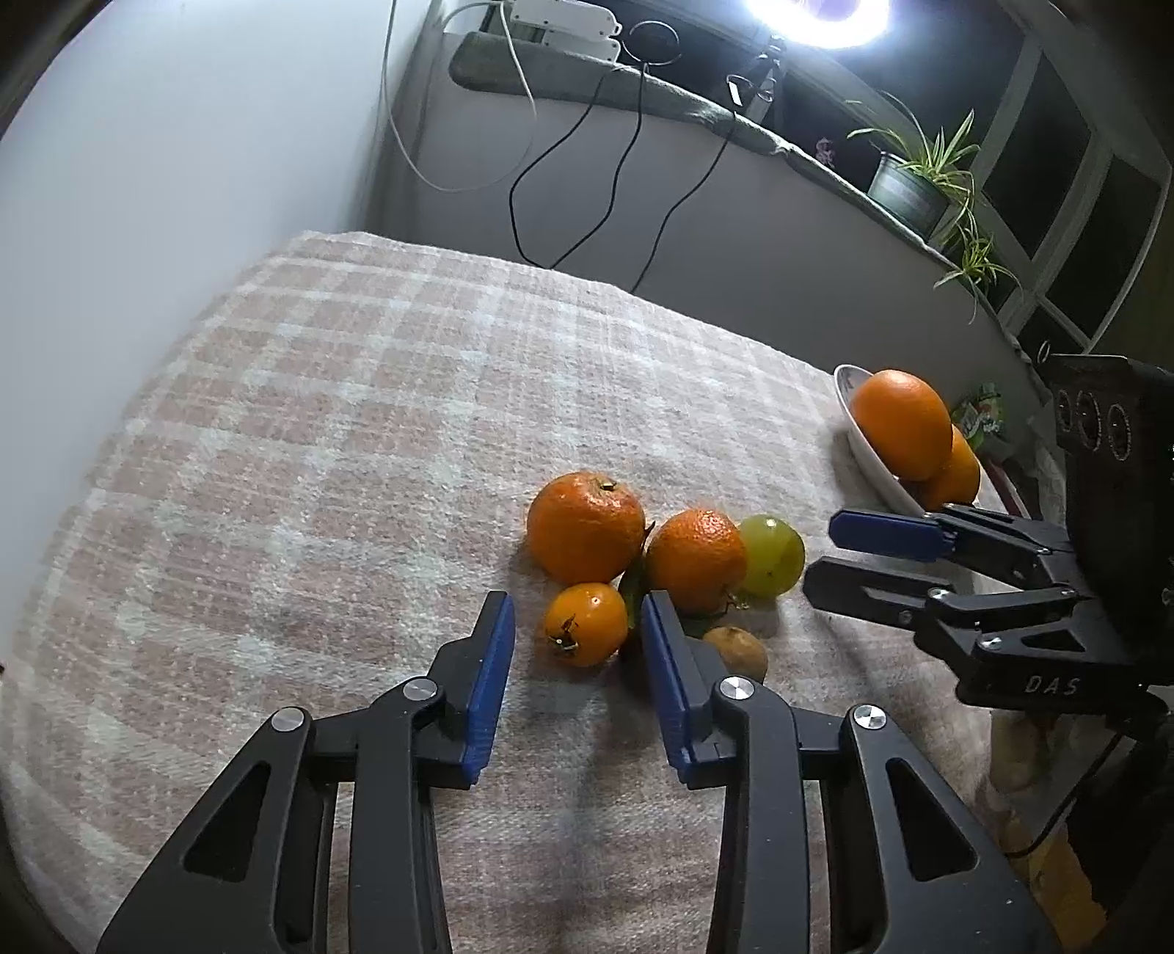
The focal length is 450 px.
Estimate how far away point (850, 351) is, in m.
0.673
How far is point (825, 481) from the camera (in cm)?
25.2
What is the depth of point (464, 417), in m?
0.185
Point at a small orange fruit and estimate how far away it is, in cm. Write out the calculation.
Pixel: (585, 624)
Endpoints: (557, 593), (618, 649)
Apparent size = √((618 - 557)² + (649 - 593)²) = 83 px
Real size ≈ 2.4 cm
Depth = focal length × real size / apparent size = 450 × 2.4 / 83 = 13.0 cm
